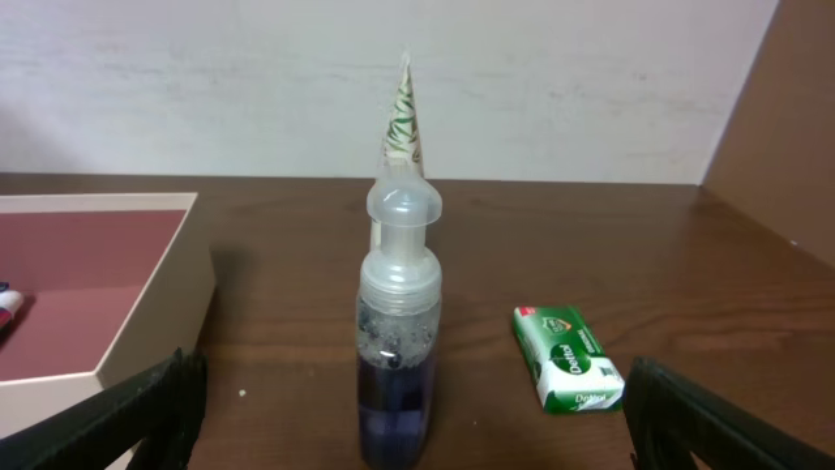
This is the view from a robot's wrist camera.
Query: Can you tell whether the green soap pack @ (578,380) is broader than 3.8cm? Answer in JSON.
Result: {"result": true}
